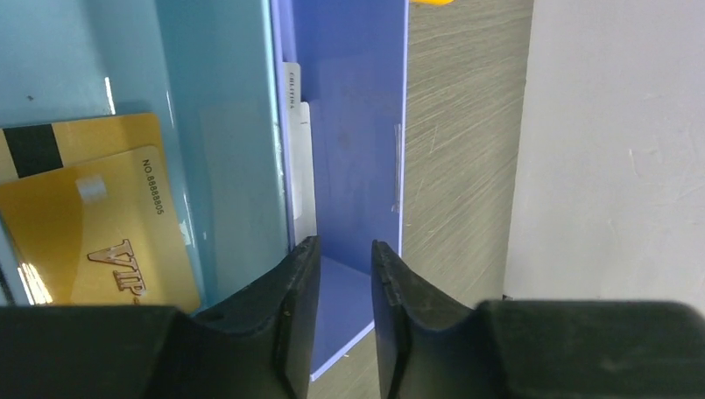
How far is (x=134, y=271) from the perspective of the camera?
0.503ft

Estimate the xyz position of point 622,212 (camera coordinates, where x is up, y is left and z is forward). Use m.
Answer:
(-0.017, -0.358, 0.500)

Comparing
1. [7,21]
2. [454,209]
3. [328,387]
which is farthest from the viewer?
[454,209]

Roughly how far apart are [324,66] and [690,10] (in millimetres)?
434

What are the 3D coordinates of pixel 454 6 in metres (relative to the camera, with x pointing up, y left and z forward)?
(0.156, -0.082, 0.303)

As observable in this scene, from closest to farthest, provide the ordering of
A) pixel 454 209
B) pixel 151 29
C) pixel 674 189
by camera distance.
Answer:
pixel 151 29
pixel 454 209
pixel 674 189

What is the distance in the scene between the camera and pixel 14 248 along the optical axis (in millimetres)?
122

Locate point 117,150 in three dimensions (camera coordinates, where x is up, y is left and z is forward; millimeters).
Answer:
(18, 87, 138)

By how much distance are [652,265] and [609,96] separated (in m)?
0.23

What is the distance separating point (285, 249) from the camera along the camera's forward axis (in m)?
0.13

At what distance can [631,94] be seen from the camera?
17.47 inches

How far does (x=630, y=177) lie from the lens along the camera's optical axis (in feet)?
1.57

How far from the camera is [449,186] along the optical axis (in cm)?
37.4

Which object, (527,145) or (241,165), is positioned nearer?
(241,165)

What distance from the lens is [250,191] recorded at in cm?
13.5

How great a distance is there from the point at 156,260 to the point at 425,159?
230 mm

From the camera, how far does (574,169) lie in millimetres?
517

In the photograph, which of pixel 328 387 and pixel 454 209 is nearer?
pixel 328 387

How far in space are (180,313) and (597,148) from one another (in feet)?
1.86

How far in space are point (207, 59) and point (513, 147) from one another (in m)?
0.45

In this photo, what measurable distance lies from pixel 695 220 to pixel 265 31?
0.56 m

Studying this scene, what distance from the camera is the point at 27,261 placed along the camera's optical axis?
0.12m

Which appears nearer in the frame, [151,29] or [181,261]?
[151,29]
